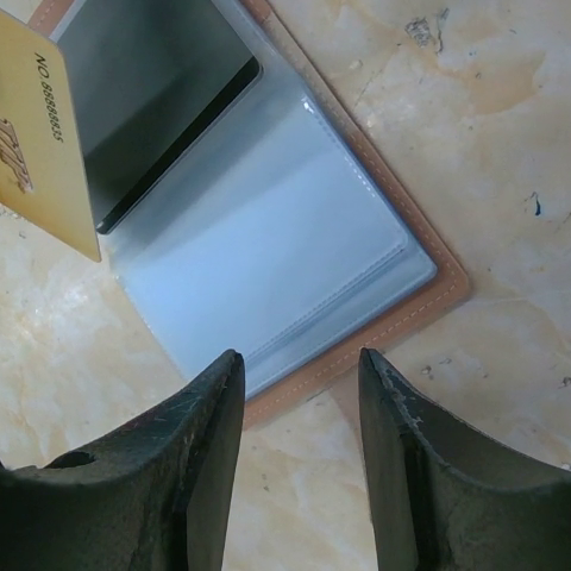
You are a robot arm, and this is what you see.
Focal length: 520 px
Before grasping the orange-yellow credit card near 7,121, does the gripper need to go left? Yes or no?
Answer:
yes
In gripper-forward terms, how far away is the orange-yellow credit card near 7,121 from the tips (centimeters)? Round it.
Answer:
3 centimeters
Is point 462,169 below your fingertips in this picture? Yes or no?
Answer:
no
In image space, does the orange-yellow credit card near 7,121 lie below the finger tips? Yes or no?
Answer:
no
